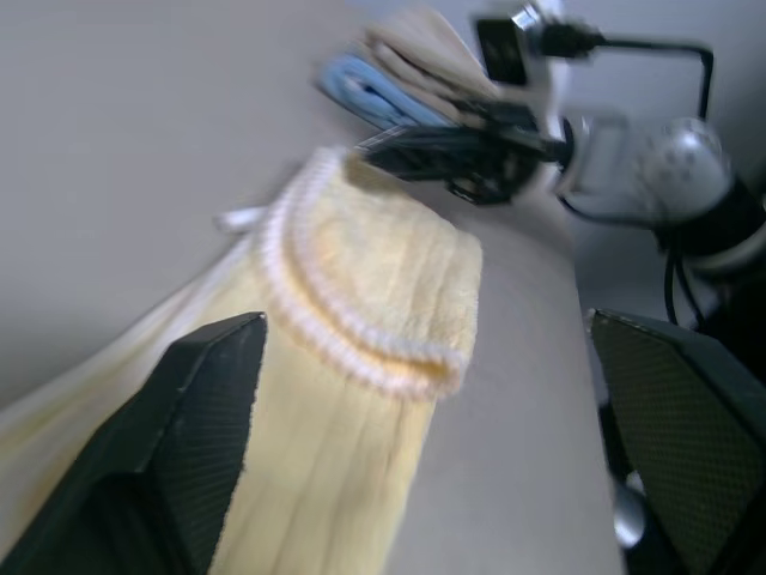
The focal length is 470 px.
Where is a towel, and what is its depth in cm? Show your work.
Pixel: (350, 80)
Opposite edges: (368, 120), (393, 84)
Size in pixels = √((393 - 368)² + (120 - 84)²) = 44 px
True size ≈ 3.7 cm
Distance = focal length × true size / size in pixels = 470 × 3.7 / 44 = 39.5 cm
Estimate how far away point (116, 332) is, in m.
0.16
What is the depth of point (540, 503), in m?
0.20
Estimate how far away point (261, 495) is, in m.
0.14
